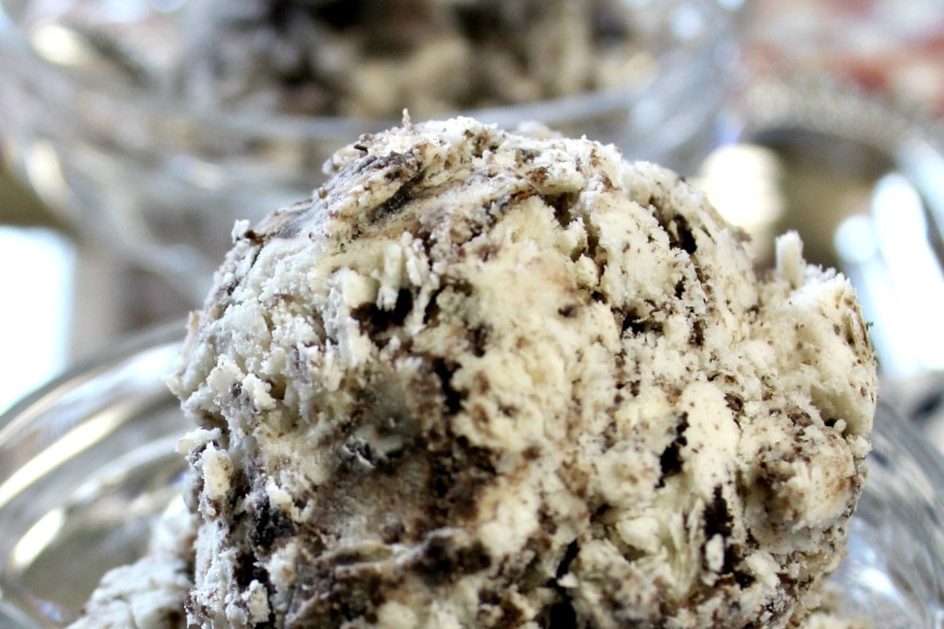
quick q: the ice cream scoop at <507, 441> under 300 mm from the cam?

yes

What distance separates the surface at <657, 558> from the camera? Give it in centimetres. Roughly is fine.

21 cm

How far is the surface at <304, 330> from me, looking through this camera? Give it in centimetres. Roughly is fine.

22 cm

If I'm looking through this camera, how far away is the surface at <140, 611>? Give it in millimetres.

235 mm

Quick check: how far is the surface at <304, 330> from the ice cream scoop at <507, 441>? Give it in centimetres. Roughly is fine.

2 cm

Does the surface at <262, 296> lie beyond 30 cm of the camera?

no

